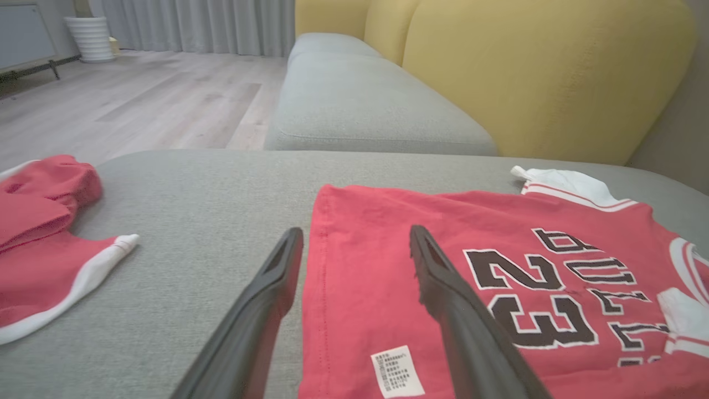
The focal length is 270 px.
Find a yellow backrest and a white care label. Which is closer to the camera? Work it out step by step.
Yellow backrest: pixel (560, 70), depth ≈ 54.5 cm
White care label: pixel (397, 378), depth ≈ 16.8 cm
Compare the depths: 16.8 < 54.5
Answer: white care label
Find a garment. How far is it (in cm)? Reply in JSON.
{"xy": [587, 279], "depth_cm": 23.9}
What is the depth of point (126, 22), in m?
2.83
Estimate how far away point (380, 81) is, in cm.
90.4
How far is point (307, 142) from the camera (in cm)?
56.9
